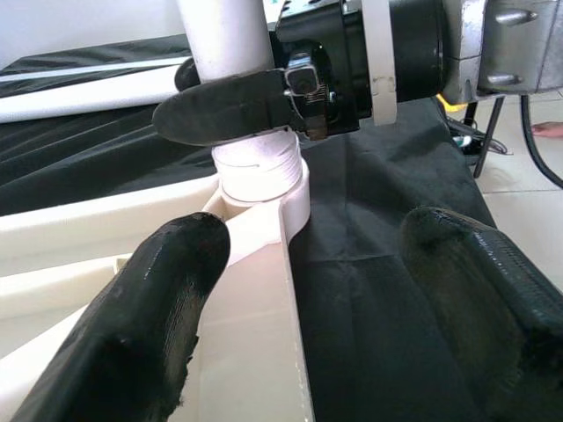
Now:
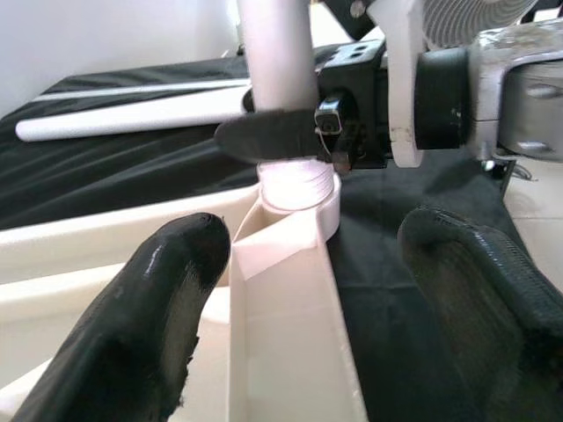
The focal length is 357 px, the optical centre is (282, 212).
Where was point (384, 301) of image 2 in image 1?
[346, 272]
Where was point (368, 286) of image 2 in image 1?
[329, 258]
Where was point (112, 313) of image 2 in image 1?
on the gripper
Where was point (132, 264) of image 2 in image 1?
on the gripper
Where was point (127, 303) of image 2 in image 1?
on the gripper
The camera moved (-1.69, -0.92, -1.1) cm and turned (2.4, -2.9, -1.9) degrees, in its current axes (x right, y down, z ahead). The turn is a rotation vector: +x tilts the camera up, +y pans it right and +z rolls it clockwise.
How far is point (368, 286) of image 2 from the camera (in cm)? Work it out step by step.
In image 1: (329, 258)
Lens distortion: small
With the camera's turn undone = (329, 258) rotated by (-2.4, 2.9, 1.9) degrees = (346, 276)
Parallax in x = 346 - 368 = -22 px
Pixels from centre = 346 - 282 = 64 px
Depth = (focal length * move right - pixels from centre * move ahead) / parallax = (357 * (-1.69) - 64 * (-1.1)) / (-22) = (-603.33 - (-70.4)) / (-22) = -532.93 / (-22) = 24.2 cm
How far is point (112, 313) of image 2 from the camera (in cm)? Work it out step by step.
In image 1: it moves with the camera, so can't triangulate
Depth ~ 5.9 cm
